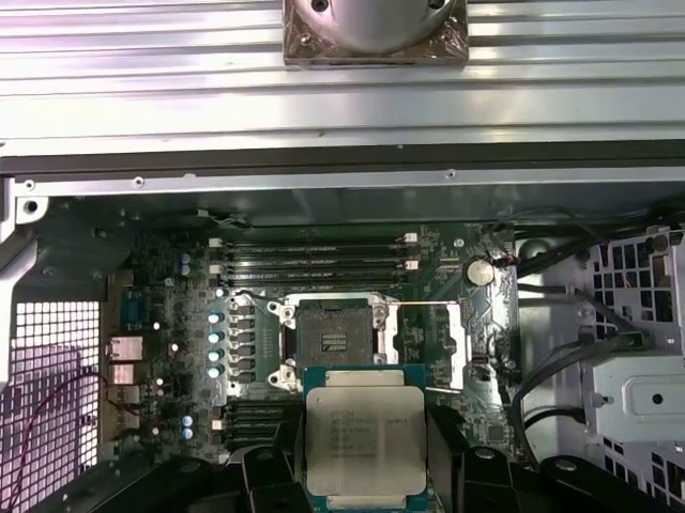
How far away does the spot at column 163, row 413 sit from the point where this was shot?
Answer: around 320 mm
From this vantage point, how far off is the cpu cover at column 430, row 344?
Answer: around 327 mm
How much further from the camera does the spot at column 329, row 88 appear to be than the spot at column 297, row 200?
Answer: around 103 mm
I want to know how far the cpu cover at column 430, row 344 is from the spot at column 297, row 200.
Answer: around 155 mm
